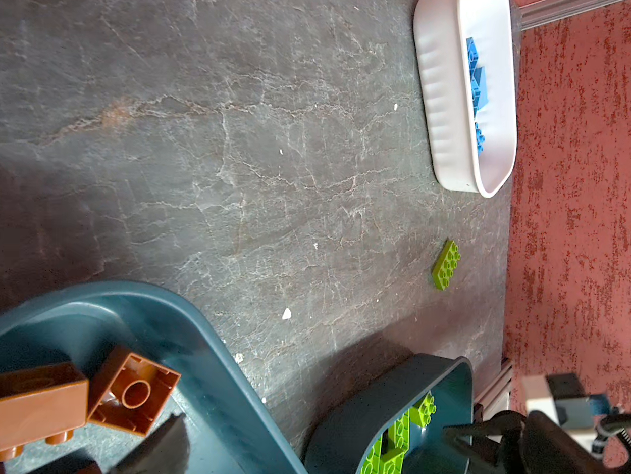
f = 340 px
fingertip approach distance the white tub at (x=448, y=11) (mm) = 352
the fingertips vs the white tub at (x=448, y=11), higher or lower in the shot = lower
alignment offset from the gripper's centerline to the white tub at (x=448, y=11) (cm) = 10.1 to the right and 12.6 up
